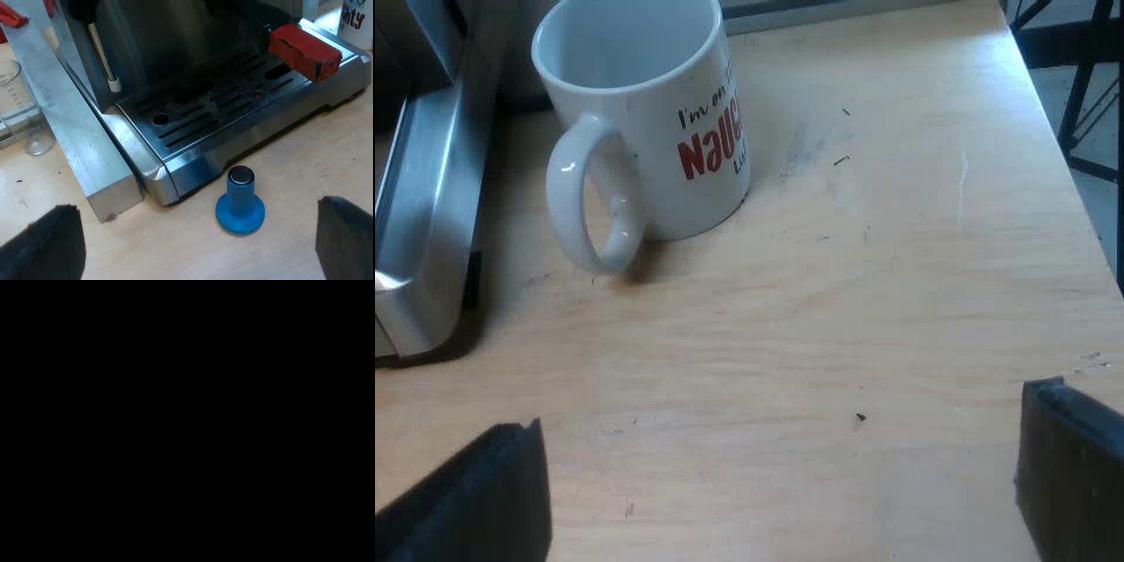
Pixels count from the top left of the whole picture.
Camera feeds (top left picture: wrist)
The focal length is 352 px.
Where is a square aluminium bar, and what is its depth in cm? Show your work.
Location: (75, 140)
Endpoints: (44, 116), (82, 96)
Size in pixels = sqrt((82 - 44)^2 + (116 - 96)^2) = 43 px
Real size: about 5.1 cm
Depth = focal length * real size / size in pixels = 352 * 5.1 / 43 = 41.7 cm
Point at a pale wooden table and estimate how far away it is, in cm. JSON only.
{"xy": [291, 169], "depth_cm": 40.4}
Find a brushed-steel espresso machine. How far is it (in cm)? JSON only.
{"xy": [146, 35], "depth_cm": 39.0}
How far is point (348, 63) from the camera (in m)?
0.43
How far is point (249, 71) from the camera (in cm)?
43.9
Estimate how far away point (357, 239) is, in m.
0.09
